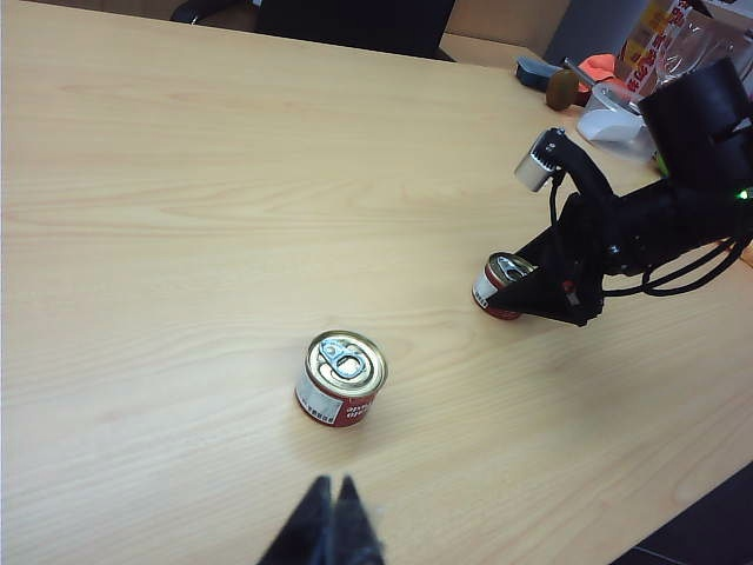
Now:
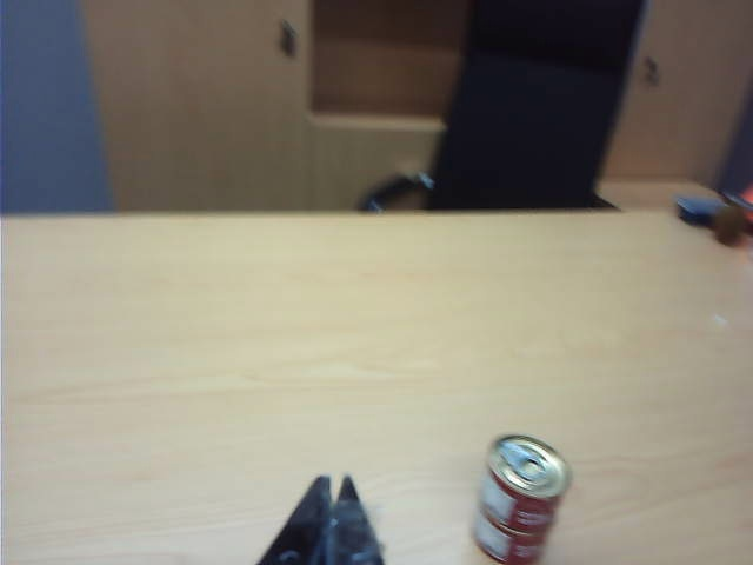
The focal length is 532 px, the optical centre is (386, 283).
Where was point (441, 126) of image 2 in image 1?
out of view
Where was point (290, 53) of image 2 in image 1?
out of view
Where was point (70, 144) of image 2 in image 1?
out of view
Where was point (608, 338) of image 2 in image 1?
[444, 194]
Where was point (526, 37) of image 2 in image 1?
out of view
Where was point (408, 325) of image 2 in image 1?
[231, 165]
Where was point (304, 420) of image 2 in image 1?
[90, 275]
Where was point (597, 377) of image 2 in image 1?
[431, 233]
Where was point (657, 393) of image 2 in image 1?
[484, 250]
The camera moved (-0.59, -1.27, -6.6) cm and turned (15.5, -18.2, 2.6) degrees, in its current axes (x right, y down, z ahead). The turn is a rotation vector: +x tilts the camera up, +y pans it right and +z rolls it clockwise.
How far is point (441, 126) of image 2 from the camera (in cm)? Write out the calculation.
In image 1: out of view, so can't triangulate
Depth ≈ 162.2 cm
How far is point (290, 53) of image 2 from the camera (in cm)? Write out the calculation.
In image 1: out of view, so can't triangulate
Depth ≈ 141.4 cm
